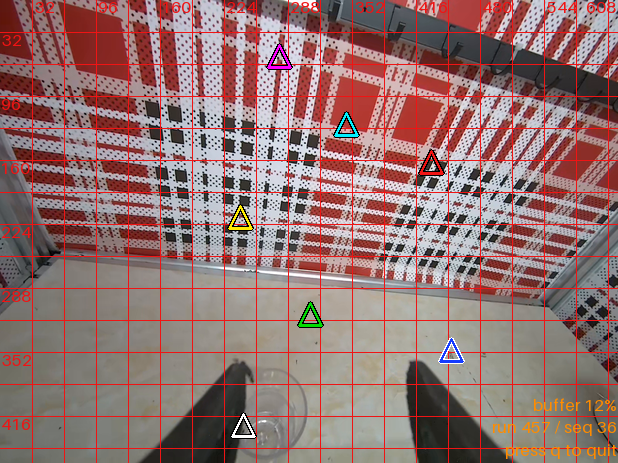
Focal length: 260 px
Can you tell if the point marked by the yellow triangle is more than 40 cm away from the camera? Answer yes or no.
yes

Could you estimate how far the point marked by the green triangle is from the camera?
From the lens, the point marked by the green triangle is about 50.8 cm away.

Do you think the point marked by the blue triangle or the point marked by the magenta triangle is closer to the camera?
Of the two, the point marked by the blue triangle and the point marked by the magenta triangle, the one nearest the camera is the point marked by the magenta triangle.

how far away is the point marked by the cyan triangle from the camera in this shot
The distance between the camera and the point marked by the cyan triangle comes out to 44.5 cm.

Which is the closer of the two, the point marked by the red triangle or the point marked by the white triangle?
Looking at the point marked by the red triangle and the point marked by the white triangle, what sits nearer the lens is the point marked by the white triangle.

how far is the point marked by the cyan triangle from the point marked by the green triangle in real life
The estimated distance from the point marked by the cyan triangle to the point marked by the green triangle is 33.4 cm.

